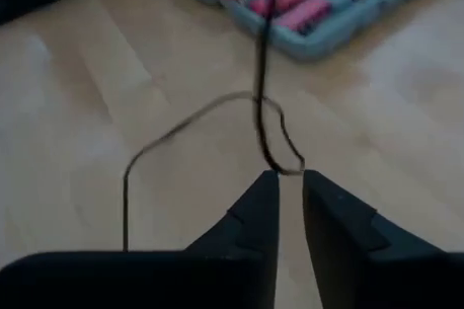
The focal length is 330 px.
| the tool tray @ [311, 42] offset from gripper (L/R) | Right: 2.6 centimeters |
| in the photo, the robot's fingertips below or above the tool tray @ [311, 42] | Below |
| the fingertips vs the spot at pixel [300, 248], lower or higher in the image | Higher |
